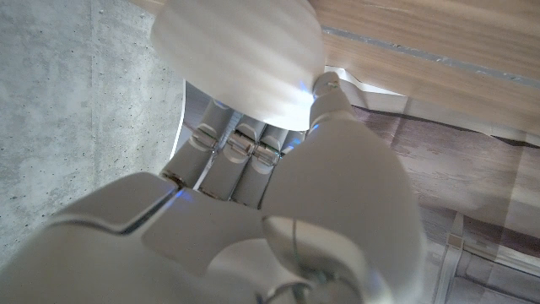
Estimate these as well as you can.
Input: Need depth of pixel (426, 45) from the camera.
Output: 16.6 centimeters
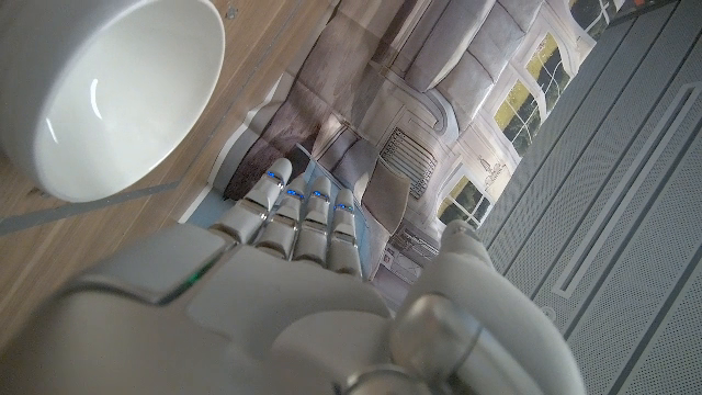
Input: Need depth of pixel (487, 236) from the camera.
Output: 168.0 centimeters
